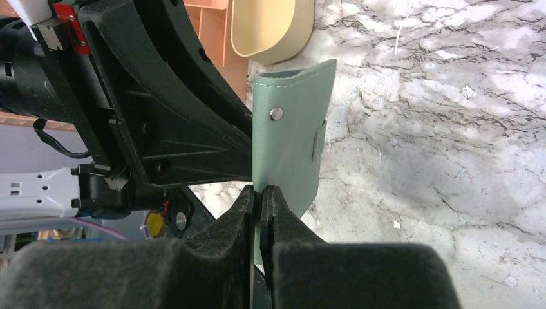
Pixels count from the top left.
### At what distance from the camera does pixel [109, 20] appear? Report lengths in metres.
roughly 0.106 metres

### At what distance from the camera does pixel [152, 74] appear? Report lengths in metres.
roughly 0.124 metres

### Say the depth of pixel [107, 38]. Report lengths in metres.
roughly 0.107 metres

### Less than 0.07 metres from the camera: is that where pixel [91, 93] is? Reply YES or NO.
NO

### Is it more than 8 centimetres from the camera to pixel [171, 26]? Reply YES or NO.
YES

